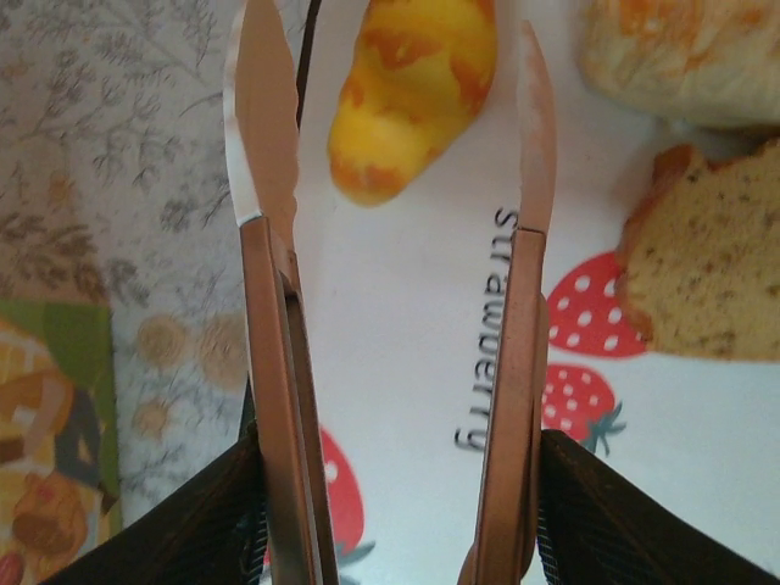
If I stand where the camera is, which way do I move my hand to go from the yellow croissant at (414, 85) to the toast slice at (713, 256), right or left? Right
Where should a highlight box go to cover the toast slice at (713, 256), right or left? Right
